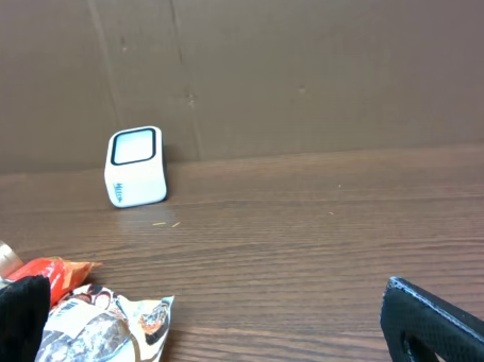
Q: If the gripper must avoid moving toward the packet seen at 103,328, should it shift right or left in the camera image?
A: Right
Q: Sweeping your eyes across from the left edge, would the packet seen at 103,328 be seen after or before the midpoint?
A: Before
